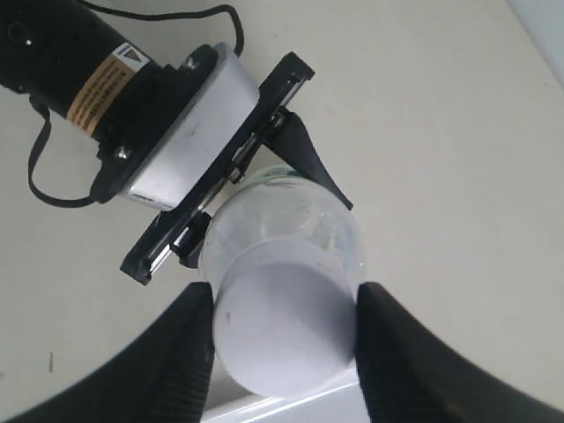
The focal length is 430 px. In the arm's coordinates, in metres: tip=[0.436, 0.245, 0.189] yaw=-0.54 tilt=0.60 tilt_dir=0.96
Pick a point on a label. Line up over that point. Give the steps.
Label: at (120, 66)
Going straight down, the gripper lands at: (263, 306)
Gap right in the picture ≈ -0.080 m
Gap up in the picture ≈ 0.120 m
Picture right, in the arm's axes = (cos(yaw), sin(yaw)) = (cos(-0.54), sin(-0.54)) = (0.858, -0.514)
Picture up, in the arm's axes = (-sin(yaw), cos(yaw)) = (0.514, 0.858)
Move = gap right × picture right + gap up × picture up = -0.080 × (0.858, -0.514) + 0.120 × (0.514, 0.858) = (-0.007, 0.144) m
Target = tip + move = (0.436, 0.245) + (-0.007, 0.144) = (0.429, 0.389) m
Length of the move = √((-0.007)² + 0.144²) = 0.144 m
Lined up before the move (within 0.02 m)? 0.144 ≥ 0.02, so no
